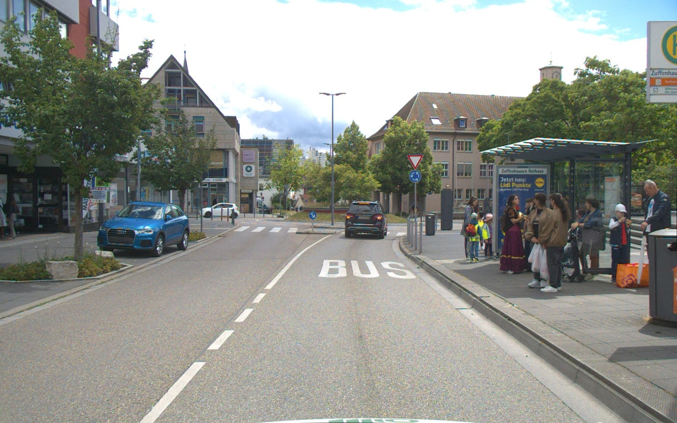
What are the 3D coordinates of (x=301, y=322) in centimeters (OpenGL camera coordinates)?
(-58, -147, -773)

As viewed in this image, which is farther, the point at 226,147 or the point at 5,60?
the point at 226,147

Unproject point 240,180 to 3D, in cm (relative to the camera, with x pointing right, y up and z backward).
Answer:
(-1393, 358, -7655)

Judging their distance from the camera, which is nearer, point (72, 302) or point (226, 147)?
point (72, 302)

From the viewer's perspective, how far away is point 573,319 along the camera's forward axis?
277 inches

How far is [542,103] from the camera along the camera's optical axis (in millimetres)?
66356

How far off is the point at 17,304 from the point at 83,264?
389 centimetres

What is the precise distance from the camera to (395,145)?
72997 mm

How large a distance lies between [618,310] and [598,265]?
4.16 metres

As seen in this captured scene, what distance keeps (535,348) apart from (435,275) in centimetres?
670

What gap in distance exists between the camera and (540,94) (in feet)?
222

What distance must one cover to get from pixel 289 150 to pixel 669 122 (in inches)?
2240

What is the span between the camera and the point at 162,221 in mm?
17840

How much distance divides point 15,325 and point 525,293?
7487mm

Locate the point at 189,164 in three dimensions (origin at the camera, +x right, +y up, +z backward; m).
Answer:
(-6.59, 1.79, -24.29)

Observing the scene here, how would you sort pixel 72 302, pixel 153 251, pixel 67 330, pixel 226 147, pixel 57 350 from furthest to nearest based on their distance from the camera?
pixel 226 147
pixel 153 251
pixel 72 302
pixel 67 330
pixel 57 350

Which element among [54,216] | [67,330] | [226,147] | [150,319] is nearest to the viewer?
[67,330]

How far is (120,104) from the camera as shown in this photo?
1234cm

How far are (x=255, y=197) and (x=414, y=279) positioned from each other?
66223mm

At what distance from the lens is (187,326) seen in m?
7.40

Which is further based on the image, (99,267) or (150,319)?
(99,267)

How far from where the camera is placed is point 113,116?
514 inches

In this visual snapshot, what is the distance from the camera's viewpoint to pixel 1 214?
68.5 feet
